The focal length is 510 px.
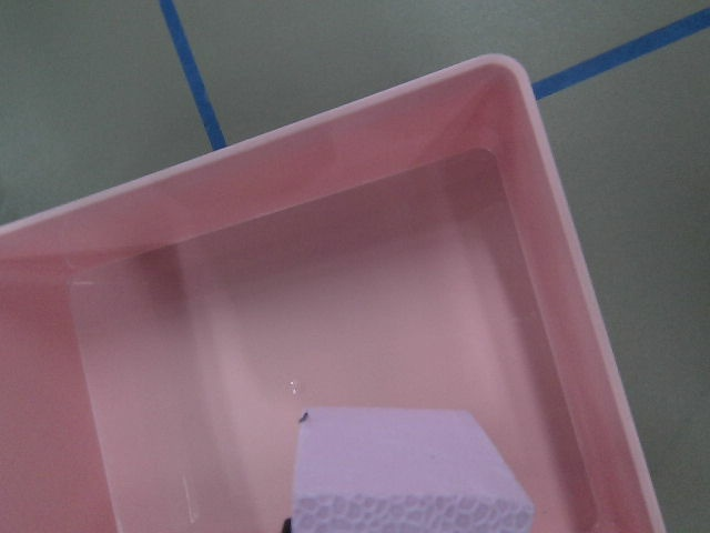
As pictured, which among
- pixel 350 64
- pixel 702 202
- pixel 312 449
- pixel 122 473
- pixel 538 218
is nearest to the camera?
pixel 312 449

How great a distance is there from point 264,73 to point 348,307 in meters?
0.16

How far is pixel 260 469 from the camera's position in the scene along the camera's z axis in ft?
1.06

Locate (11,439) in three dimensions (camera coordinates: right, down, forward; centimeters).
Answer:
(-20.1, 10.2, 29.7)

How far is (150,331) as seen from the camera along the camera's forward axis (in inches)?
13.58

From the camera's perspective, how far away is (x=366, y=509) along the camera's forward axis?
156mm

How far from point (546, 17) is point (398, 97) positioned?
144mm

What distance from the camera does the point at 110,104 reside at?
0.36 metres

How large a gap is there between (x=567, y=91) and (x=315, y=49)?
153mm

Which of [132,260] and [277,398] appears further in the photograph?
[132,260]

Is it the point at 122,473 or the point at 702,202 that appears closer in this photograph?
the point at 702,202

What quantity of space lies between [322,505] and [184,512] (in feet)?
0.74

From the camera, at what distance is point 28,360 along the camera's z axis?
0.32 m

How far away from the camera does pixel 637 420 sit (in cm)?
27.6

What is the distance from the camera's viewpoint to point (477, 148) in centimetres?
29.6

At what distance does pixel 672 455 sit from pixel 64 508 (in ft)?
1.17

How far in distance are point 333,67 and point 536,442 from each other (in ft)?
0.83

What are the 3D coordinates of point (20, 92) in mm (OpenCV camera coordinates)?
(-246, -126, 375)

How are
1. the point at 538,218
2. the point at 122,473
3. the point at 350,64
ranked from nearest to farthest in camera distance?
the point at 538,218 < the point at 350,64 < the point at 122,473

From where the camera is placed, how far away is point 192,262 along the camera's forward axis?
338 mm

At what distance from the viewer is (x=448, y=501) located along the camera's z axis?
0.15m

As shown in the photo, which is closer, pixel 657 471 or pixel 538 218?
pixel 538 218

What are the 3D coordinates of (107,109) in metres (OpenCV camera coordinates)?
(-0.173, -0.108, 0.357)
